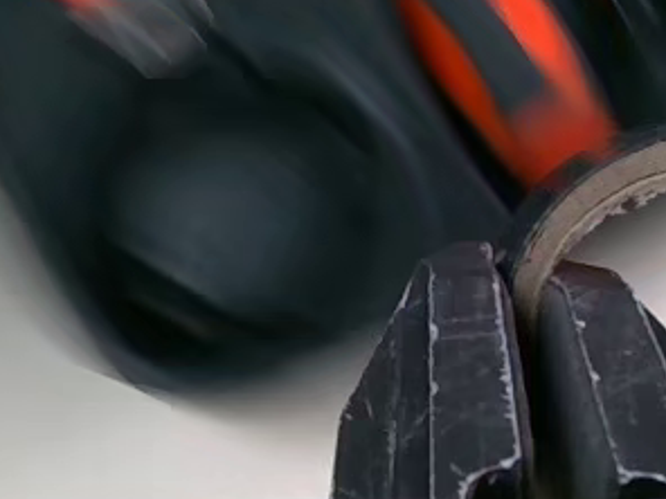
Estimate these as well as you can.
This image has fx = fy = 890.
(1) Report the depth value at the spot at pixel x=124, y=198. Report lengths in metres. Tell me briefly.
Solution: Roughly 0.161 metres from the viewpoint.
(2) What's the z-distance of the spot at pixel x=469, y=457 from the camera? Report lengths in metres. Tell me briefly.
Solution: About 0.065 metres.
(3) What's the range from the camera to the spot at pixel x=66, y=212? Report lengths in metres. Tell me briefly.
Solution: About 0.157 metres from the camera.
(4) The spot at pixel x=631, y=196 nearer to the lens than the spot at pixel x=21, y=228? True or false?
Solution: true
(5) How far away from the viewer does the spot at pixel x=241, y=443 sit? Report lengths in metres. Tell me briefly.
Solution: Estimated at 0.161 metres.
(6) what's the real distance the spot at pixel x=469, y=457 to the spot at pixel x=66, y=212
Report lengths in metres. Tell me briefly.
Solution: Somewhere around 0.110 metres.
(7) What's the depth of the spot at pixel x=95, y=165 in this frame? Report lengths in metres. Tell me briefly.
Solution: Depth: 0.162 metres.
